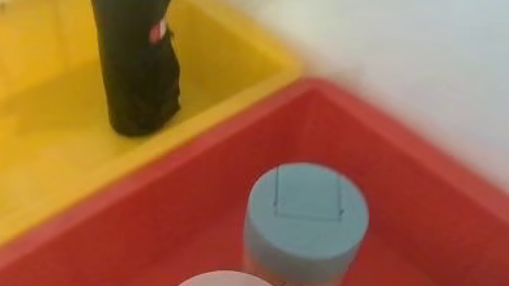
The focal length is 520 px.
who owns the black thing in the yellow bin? i can't tell who owns it from a photo.
Would the blue-lidded jar at pixel <308, 210> go between two walls 2.9 centimeters apart? (yes/no) no
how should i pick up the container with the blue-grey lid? grip it gently around its sides and keep it upright, in case the lid isn't on tight.
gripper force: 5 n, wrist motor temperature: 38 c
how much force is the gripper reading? the gripper force reads 5 n.
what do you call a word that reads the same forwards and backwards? a palindrome
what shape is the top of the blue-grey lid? round, like a disc
